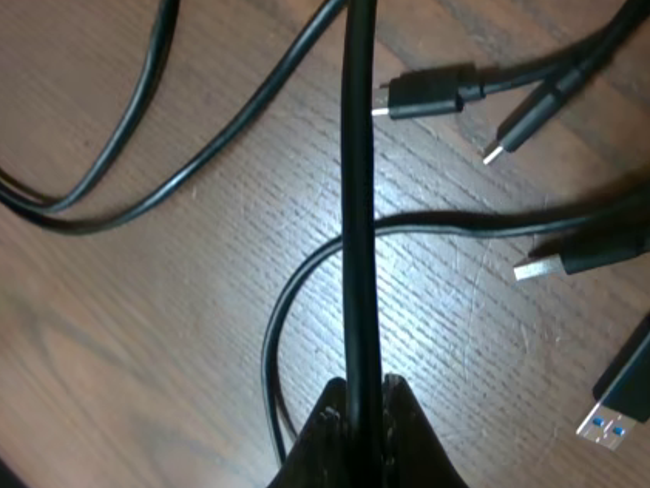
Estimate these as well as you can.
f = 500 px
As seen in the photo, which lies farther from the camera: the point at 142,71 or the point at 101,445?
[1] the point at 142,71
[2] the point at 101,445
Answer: 2
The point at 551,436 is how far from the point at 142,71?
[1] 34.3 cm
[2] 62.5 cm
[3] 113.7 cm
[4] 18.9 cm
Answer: 4
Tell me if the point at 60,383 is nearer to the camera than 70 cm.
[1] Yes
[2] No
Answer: 1
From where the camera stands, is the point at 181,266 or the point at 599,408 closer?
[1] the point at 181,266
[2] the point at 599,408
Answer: 2
